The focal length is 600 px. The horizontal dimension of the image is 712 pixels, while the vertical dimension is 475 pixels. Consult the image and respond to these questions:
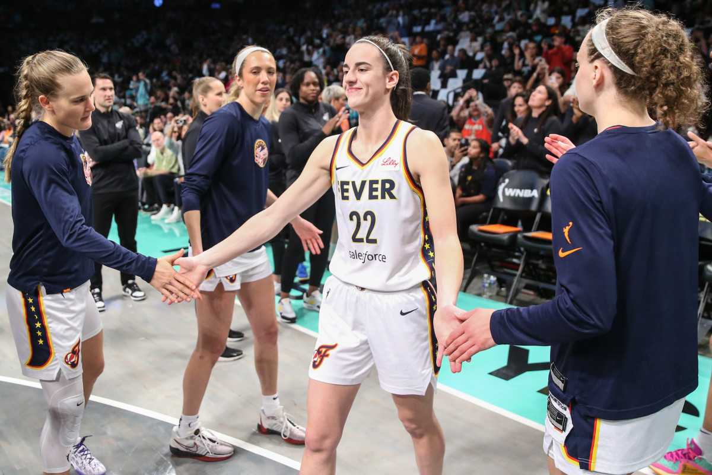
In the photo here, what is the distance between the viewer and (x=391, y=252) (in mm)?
2053

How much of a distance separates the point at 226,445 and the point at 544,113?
4.39 m

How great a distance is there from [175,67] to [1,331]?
19.2 metres

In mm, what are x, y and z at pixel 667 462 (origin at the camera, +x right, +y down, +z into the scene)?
(1485, 1072, 2848)

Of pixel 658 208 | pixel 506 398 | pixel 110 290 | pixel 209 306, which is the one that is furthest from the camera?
pixel 110 290

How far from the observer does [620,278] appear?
1.40 meters

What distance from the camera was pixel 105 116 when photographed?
514 cm

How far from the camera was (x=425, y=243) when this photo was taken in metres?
2.15

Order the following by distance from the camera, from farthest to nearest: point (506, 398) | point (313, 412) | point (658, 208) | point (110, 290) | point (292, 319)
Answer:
point (110, 290), point (292, 319), point (506, 398), point (313, 412), point (658, 208)

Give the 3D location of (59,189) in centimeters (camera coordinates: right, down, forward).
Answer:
(-109, -18, 220)

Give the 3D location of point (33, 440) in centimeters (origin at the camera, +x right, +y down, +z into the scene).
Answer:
(-165, 104, 304)

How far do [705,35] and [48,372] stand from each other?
8.96 meters

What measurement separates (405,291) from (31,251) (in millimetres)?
1462

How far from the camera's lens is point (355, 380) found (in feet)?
6.76

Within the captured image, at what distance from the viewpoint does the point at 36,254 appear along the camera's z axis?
2.32 m

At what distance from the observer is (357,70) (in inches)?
82.4

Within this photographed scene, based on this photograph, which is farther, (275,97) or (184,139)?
(275,97)

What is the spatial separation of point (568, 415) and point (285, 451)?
1.79 metres

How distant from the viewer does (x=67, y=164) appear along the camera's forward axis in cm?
229

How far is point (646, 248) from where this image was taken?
4.50 ft

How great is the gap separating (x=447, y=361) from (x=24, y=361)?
8.86 feet

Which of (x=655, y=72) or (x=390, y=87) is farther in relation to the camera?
(x=390, y=87)
